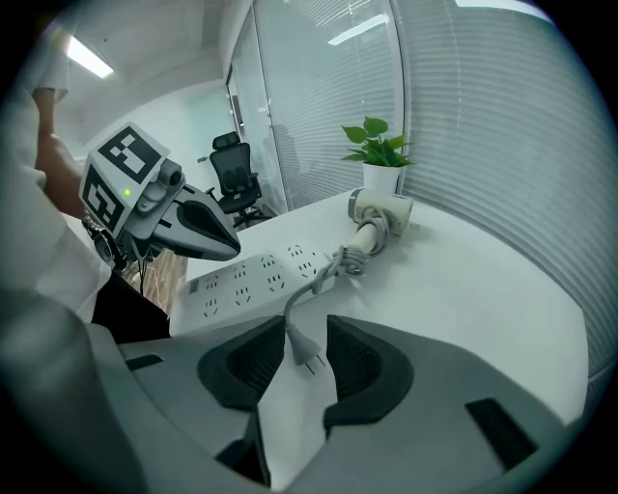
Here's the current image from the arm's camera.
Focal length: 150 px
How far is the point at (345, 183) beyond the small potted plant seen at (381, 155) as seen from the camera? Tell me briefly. I'd say 410 millimeters.
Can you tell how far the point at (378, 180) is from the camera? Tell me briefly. Roughly 346 millimeters.
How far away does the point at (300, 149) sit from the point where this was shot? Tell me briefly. It's 880 millimeters away.
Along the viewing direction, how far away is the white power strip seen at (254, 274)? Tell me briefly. That's 184 millimeters.
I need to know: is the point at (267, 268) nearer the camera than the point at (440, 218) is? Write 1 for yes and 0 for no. 1
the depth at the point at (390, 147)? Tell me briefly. 293 millimeters or so.
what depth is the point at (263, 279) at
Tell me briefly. I'd say 177 millimeters.
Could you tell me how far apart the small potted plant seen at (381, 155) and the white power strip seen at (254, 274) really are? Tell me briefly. About 367 millimeters, straight-line.
